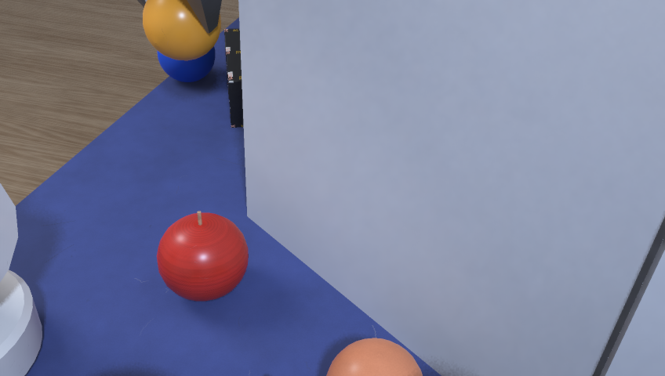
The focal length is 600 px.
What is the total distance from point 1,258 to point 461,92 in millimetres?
268

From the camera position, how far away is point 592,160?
0.255 meters

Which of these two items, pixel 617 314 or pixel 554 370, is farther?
pixel 554 370

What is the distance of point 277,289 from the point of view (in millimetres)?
444

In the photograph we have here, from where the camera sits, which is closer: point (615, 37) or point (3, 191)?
point (615, 37)

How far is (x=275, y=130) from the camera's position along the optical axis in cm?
43.3

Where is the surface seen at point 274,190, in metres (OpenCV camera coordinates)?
(-0.045, 0.002, 0.465)

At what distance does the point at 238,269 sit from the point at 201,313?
43mm

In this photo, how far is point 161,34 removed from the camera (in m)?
0.502

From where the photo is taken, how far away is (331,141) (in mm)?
388

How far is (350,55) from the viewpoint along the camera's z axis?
345mm

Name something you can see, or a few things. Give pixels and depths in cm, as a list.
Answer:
- ball (177,30): 49.9 cm

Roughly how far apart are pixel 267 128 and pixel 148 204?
0.492 ft

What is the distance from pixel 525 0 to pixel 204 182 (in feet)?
1.207

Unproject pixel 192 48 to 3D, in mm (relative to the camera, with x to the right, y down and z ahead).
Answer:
(-119, -118, 513)

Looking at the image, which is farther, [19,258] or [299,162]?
[19,258]

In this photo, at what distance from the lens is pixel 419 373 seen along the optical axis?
13.12 inches

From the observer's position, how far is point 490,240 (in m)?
0.314
